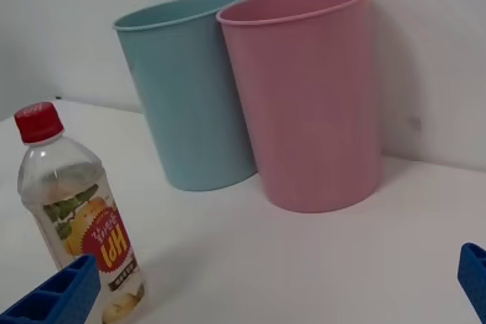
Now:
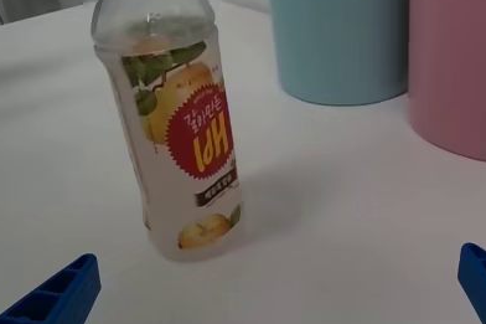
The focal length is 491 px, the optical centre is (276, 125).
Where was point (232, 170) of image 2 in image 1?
[132, 260]
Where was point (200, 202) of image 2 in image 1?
[112, 288]
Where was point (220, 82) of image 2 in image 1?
[112, 204]
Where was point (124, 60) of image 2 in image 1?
[45, 207]
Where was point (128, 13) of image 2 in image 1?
[43, 176]
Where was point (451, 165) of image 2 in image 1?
[292, 221]
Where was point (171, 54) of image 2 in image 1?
[76, 197]
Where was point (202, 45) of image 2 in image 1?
[96, 186]
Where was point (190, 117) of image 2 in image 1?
[95, 233]
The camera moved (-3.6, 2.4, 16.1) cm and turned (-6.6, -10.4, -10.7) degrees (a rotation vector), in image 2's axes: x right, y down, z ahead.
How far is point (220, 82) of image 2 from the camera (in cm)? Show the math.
Match in image 1: (112, 204)
Lens distortion: small
Without the rotation = (112, 204) rotated by (6.6, 10.4, 10.7) degrees = (201, 123)
Parallax in y = 123 − 82 = 41 px
Pixels from centre = 123 − 125 = -2 px
Depth = (focal length × move down − pixels from centre × move ahead) ÷ parallax = (491 × 2.4 − (-2) × 16.1) ÷ 41 = (1178.4 − (-32.2)) ÷ 41 = 1210.6 ÷ 41 = 29.5 cm
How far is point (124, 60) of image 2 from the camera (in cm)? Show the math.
Match in image 1: (45, 207)
Lens distortion: small
Without the rotation = (45, 207) rotated by (6.6, 10.4, 10.7) degrees = (142, 113)
Parallax in y = 113 − 60 = 53 px
Pixels from centre = 113 − 125 = -12 px
Depth = (focal length × move down − pixels from centre × move ahead) ÷ parallax = (491 × 2.4 − (-12) × 16.1) ÷ 53 = (1178.4 − (-193.2)) ÷ 53 = 1371.6 ÷ 53 = 25.9 cm
